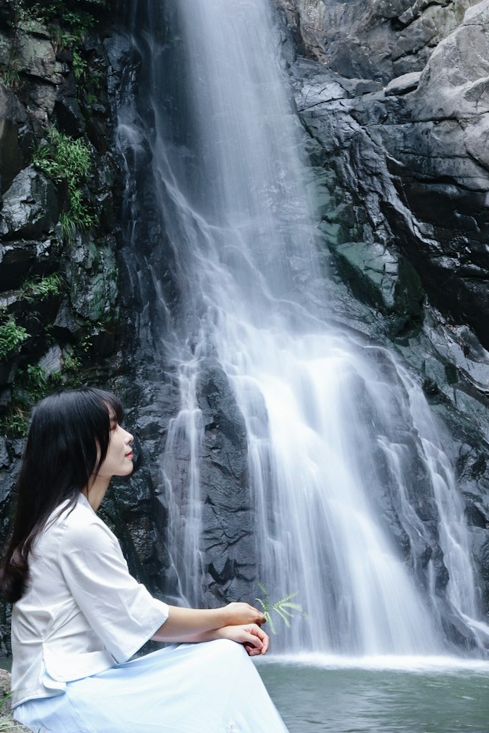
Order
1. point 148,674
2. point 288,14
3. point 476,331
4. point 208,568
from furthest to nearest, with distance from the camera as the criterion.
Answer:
point 288,14 > point 476,331 > point 208,568 > point 148,674

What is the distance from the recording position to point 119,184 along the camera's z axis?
1290 cm

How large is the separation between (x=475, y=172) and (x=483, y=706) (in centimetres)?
656

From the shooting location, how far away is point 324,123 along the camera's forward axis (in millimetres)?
13964

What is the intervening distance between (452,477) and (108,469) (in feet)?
27.0

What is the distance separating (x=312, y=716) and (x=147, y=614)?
15.3ft

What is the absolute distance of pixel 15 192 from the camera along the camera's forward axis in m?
10.8

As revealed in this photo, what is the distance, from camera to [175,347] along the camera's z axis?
12006 millimetres

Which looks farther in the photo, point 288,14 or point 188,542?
point 288,14

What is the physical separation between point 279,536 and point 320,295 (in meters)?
3.74

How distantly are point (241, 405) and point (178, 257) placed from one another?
2621 millimetres

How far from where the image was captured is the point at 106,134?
12972 mm

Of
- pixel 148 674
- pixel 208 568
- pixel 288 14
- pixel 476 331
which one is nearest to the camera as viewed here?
pixel 148 674

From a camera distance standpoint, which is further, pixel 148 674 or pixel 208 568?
pixel 208 568

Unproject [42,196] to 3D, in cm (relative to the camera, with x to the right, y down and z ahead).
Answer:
(-218, -184, 1102)

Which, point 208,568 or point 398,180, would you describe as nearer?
point 208,568

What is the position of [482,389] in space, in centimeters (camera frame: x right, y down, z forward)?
(270, 26, 1175)

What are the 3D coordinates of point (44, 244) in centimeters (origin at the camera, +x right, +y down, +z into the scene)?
(-214, -130, 1091)

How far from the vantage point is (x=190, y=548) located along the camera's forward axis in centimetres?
1016

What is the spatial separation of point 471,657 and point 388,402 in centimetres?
286

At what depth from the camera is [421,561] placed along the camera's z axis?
10379 millimetres

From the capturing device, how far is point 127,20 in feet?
45.4

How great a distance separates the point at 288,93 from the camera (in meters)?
14.5
